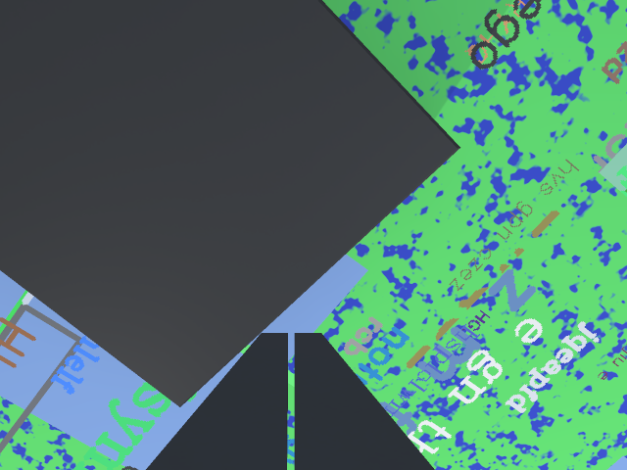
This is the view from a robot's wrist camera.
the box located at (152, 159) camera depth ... 16.3 centimeters.
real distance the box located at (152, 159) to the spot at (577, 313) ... 15.6 centimeters.
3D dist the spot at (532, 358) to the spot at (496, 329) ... 1.9 centimeters.
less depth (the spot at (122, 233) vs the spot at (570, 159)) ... The spot at (122, 233).
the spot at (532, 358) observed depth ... 23.1 centimeters.
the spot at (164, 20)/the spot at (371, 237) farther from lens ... The spot at (371, 237).
